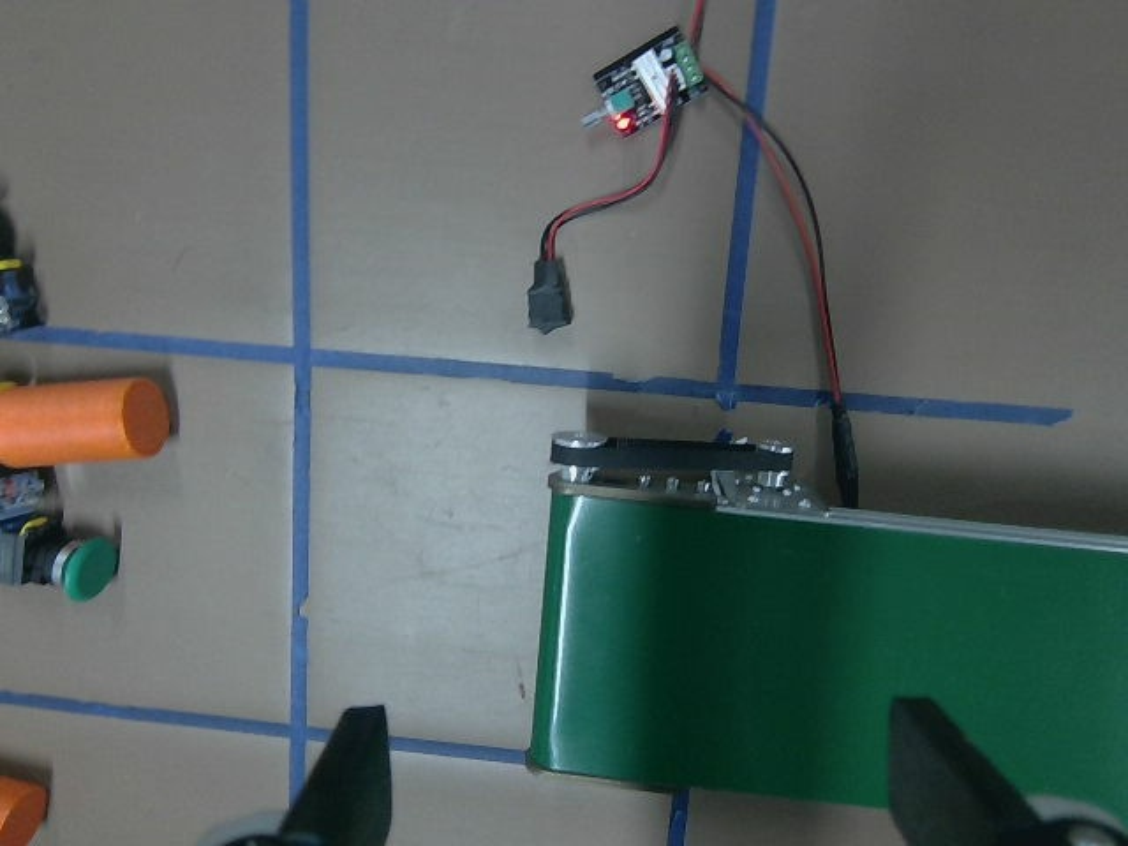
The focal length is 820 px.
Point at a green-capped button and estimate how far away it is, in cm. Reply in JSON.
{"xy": [92, 564], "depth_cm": 48.0}
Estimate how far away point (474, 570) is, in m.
0.485
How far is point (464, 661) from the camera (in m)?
0.497
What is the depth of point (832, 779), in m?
0.414
